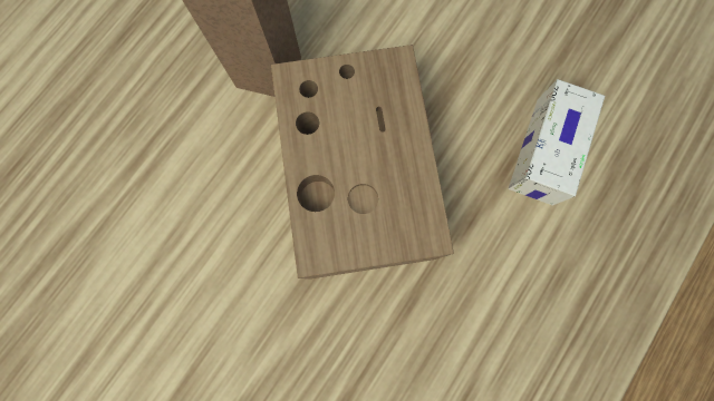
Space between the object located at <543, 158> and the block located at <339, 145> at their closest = 3.0 in
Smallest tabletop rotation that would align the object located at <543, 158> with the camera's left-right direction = 69°
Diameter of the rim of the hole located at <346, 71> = 0.5 in
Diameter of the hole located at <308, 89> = 0.5 in
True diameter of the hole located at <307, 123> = 0.7 in
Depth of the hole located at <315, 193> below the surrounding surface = 0.7 in
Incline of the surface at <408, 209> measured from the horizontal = 0°
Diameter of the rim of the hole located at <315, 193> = 1.0 in
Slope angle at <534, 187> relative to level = 89°
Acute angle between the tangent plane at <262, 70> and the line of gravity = 0°
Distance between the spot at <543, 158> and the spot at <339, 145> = 6.4 in
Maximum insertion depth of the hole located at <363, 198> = 0.2 in
